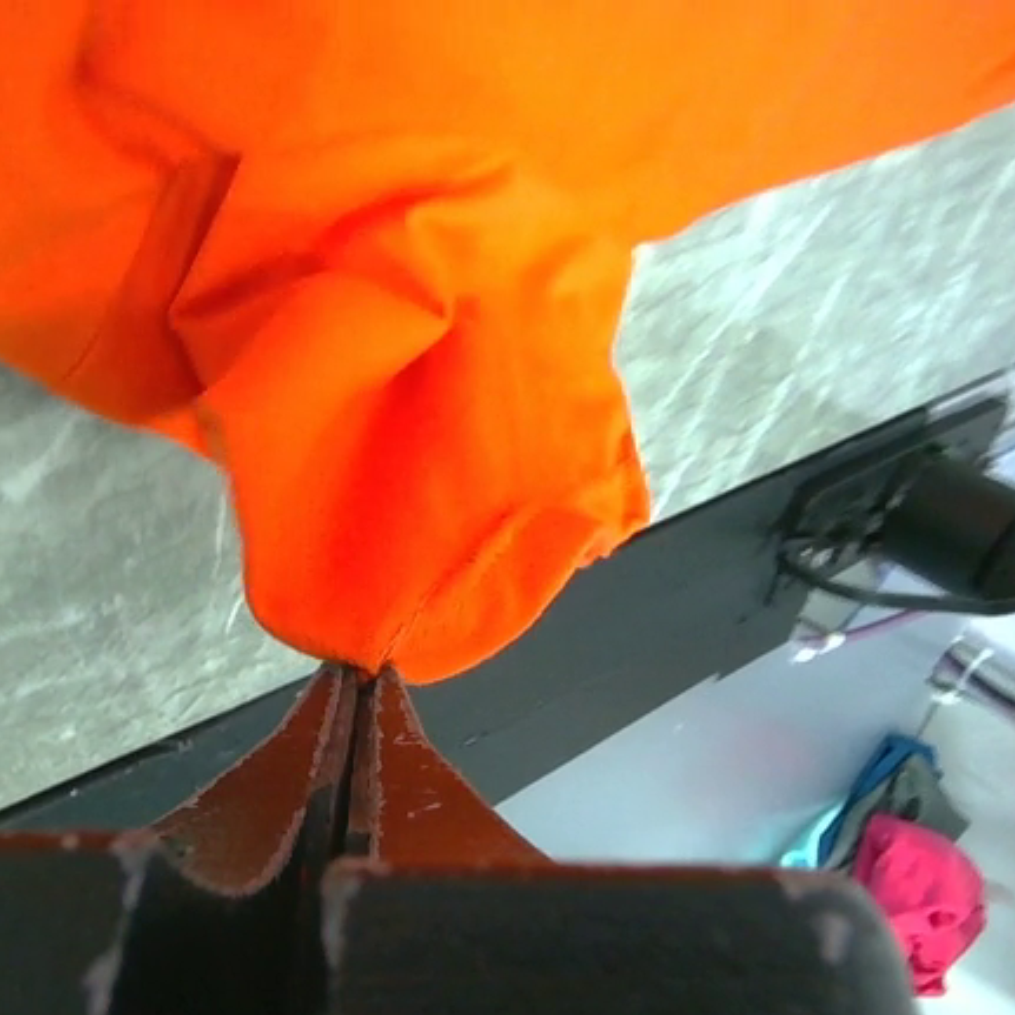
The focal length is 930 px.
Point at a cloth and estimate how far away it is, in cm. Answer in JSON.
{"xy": [914, 872], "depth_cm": 72.6}
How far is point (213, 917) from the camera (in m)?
0.043
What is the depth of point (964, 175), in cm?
37.2
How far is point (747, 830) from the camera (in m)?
0.678
